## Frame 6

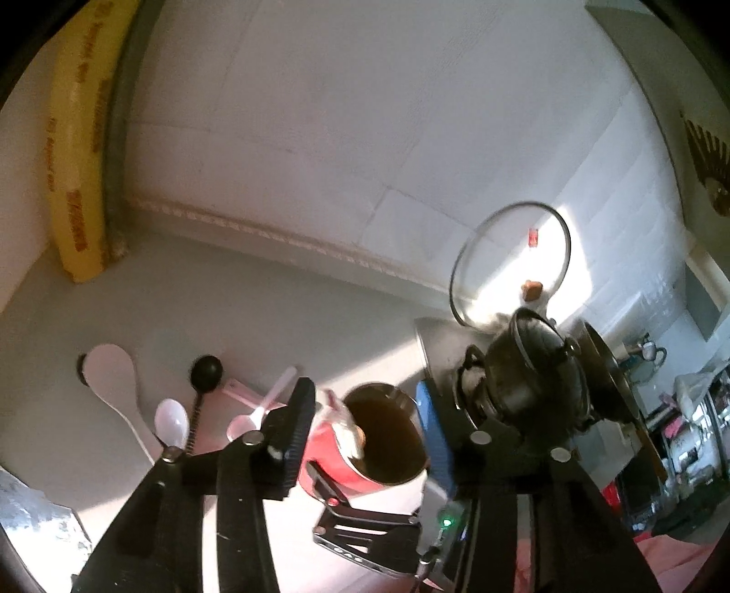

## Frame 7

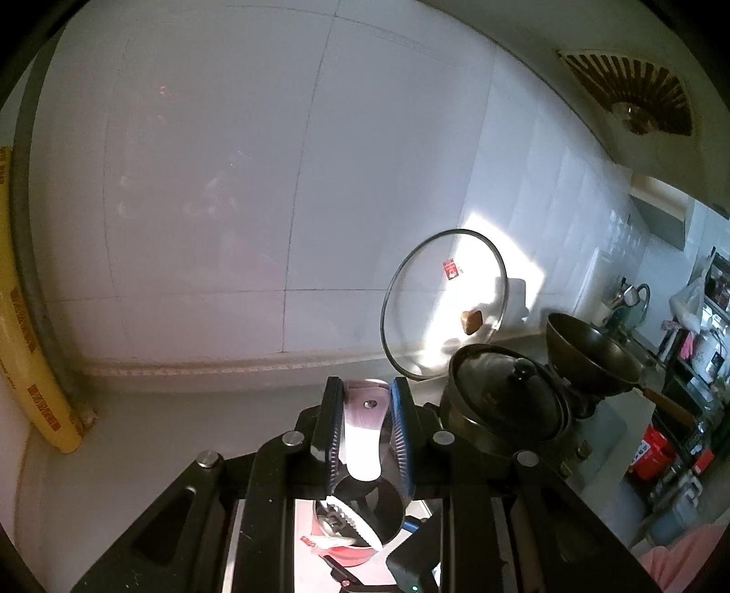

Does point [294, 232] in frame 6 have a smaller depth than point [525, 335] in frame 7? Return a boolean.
true
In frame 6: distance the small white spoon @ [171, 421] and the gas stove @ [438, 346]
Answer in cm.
43.9 cm
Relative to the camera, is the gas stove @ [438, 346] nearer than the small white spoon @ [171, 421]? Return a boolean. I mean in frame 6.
false
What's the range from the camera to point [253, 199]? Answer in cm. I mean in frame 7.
34.1 cm
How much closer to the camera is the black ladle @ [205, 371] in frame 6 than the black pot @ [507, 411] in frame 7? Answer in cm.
5.0 cm
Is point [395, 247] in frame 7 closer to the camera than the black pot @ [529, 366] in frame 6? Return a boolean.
false
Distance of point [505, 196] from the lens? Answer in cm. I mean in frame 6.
39.9 cm
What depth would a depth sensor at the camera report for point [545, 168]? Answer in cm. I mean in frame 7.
48.1 cm
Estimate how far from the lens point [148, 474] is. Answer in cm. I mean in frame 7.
27.1 cm
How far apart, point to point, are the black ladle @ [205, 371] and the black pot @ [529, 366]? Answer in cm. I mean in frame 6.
38.8 cm
